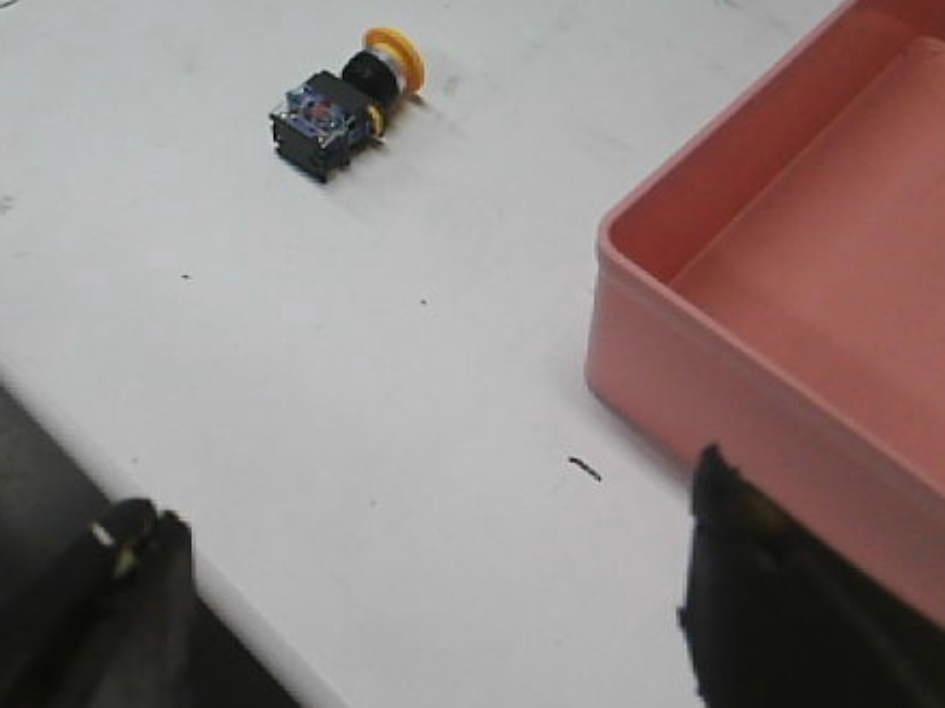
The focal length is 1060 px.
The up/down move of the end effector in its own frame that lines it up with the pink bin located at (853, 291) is 4 inches down.
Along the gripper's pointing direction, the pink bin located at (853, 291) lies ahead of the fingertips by 14 inches.
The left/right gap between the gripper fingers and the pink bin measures 8 inches to the right.
